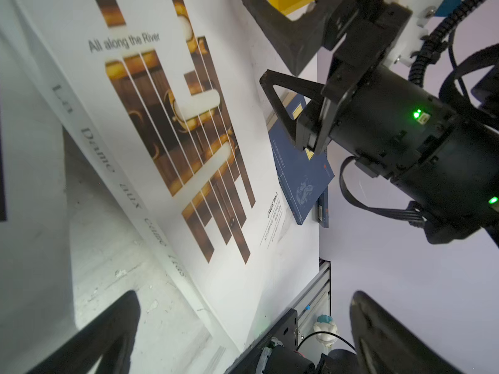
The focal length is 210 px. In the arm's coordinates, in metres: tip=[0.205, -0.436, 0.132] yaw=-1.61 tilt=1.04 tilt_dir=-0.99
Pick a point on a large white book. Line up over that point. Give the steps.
Large white book: pixel (139, 70)
Spot straight below the gripper: (128, 260)
Error right in the picture ≈ -0.025 m, after correcting for the viewing angle (in raw pixels, the point is right of the landing spot)
Error up in the picture ≈ 0.107 m
Picture right, in the arm's axes = (cos(yaw), sin(yaw)) = (cos(-1.61), sin(-1.61)) = (-0.039, -0.999)
Picture up, in the arm's axes = (-sin(yaw), cos(yaw)) = (0.999, -0.039)
Move = error right × picture right + error up × picture up = -0.025 × (-0.039, -0.999) + 0.107 × (0.999, -0.039) = (0.108, 0.021) m
New position = tip + move = (0.205, -0.436) + (0.108, 0.021) = (0.313, -0.415) m
Length of the move = √(0.108² + 0.021²) = 0.110 m
Lined up before moving (within 0.02 m)? 0.110 ≥ 0.02, so no
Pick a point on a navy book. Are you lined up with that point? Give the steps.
Navy book: pixel (305, 174)
Spot straight below the gripper: (128, 260)
Error right in the picture ≈ 0.297 m
Error up in the picture ≈ 0.084 m
Picture right, in the arm's axes = (cos(yaw), sin(yaw)) = (cos(-1.61), sin(-1.61)) = (-0.039, -0.999)
Picture up, in the arm's axes = (-sin(yaw), cos(yaw)) = (0.999, -0.039)
Move = error right × picture right + error up × picture up = 0.297 × (-0.039, -0.999) + 0.084 × (0.999, -0.039) = (0.072, -0.300) m
New position = tip + move = (0.205, -0.436) + (0.072, -0.300) = (0.277, -0.736) m
Length of the move = √(0.072² + (-0.300)²) = 0.309 m
Lined up (within 0.02 m)? 0.309 ≥ 0.02, so no
